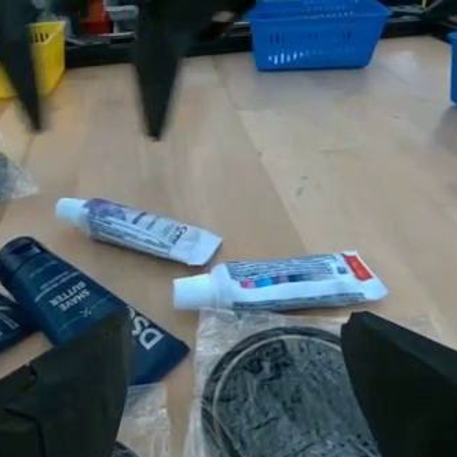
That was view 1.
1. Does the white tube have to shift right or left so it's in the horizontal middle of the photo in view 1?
right
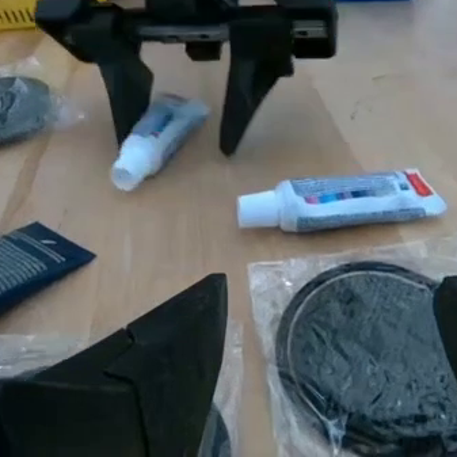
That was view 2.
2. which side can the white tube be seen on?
left
